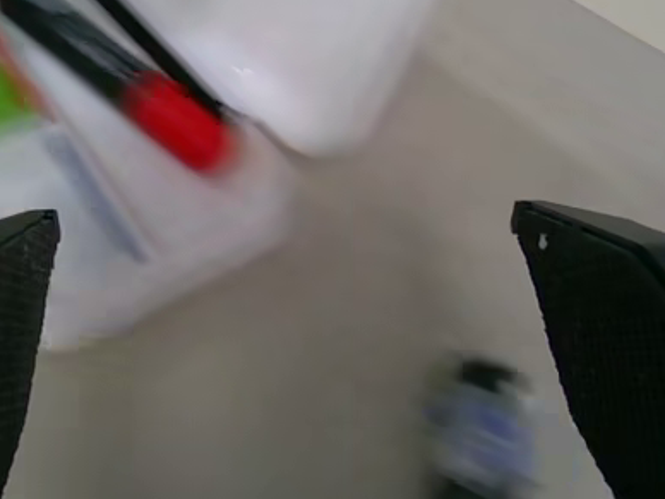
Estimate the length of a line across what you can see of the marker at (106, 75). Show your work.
Actual size ~ 1.6 cm
Edge pixels: (95, 90), (127, 51)
Size in the image = sqrt((127 - 95)**2 + (90 - 51)**2) = 50 px
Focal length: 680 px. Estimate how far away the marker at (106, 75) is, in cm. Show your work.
Depth = focal length * actual size / size in the image = 680 * 1.6 / 50 = 21.8 cm
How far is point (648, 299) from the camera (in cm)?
7.0
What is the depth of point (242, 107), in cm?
19.9
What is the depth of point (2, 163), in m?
0.20
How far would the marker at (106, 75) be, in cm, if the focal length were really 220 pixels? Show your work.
Depth = focal length * actual size / size in the image = 220 * 1.6 / 50 = 7.0 cm
